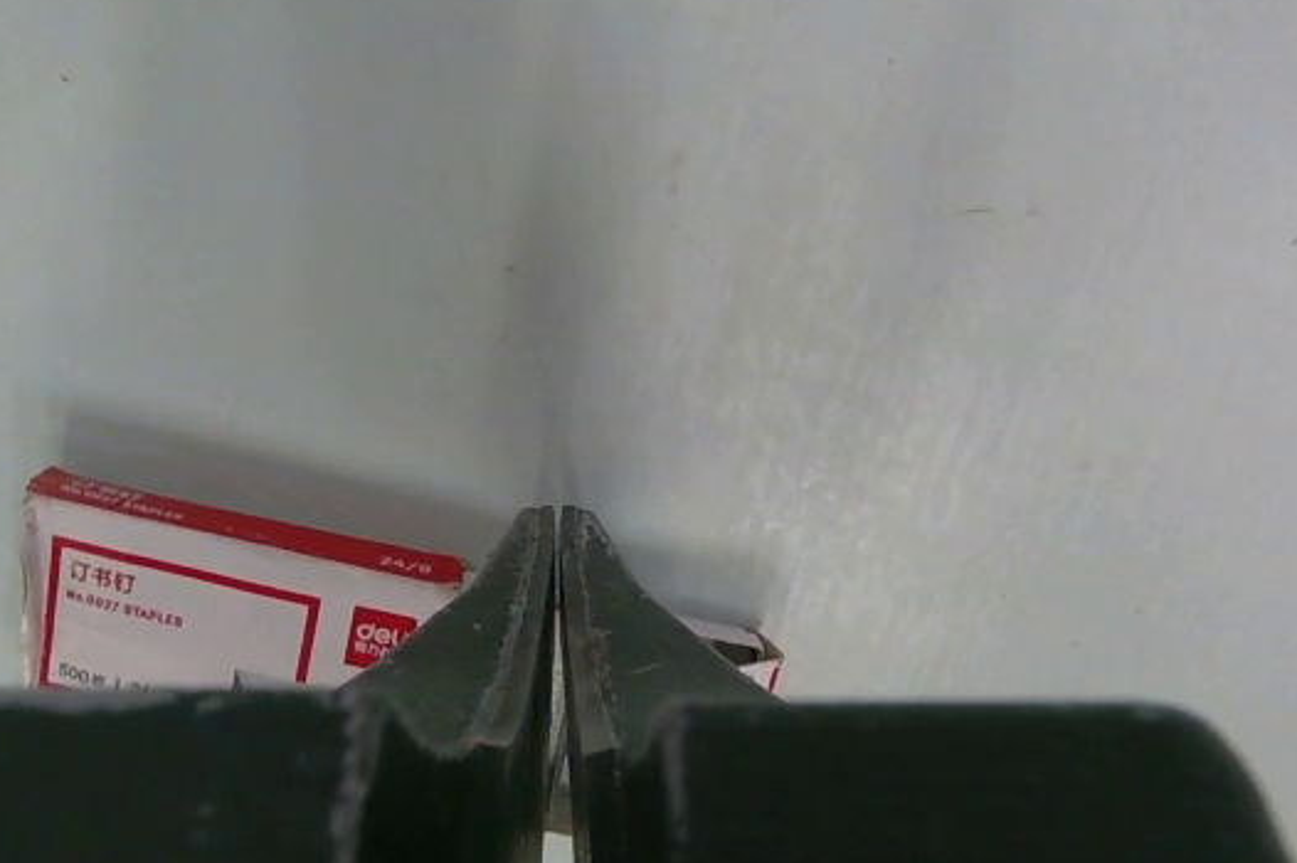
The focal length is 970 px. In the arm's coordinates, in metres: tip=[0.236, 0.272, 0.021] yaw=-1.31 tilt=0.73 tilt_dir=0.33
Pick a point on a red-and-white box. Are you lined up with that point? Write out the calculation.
Red-and-white box: at (154, 590)
Where the gripper would land if lowered straight down: (558, 523)
Error right in the picture ≈ -0.062 m
Error up in the picture ≈ -0.007 m
Picture right, in the arm's axes = (cos(yaw), sin(yaw)) = (cos(-1.31), sin(-1.31)) = (0.258, -0.966)
Picture up, in the arm's axes = (-sin(yaw), cos(yaw)) = (0.966, 0.258)
Move = error right × picture right + error up × picture up = -0.062 × (0.258, -0.966) + (-0.007) × (0.966, 0.258) = (-0.023, 0.058) m
New position = tip + move = (0.236, 0.272) + (-0.023, 0.058) = (0.213, 0.330) m
Length of the move = √((-0.023)² + 0.058²) = 0.062 m
Lined up (within 0.02 m)? 0.062 ≥ 0.02, so no
